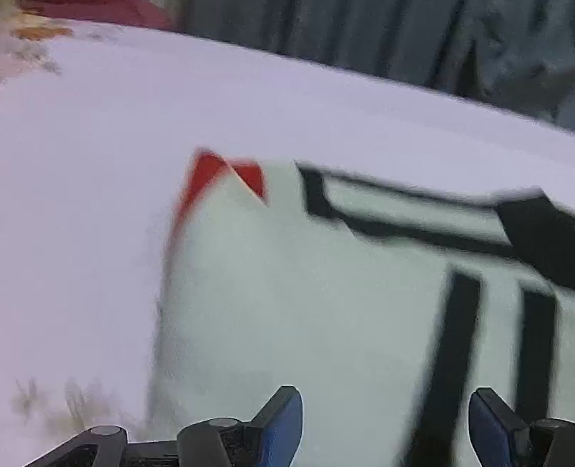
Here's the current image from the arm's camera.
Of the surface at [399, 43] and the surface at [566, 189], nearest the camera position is the surface at [566, 189].
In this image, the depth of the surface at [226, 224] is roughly 9 in.
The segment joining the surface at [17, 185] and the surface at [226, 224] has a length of 5 in.
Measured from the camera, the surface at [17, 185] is 11 in away.
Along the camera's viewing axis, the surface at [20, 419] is 7 in out.
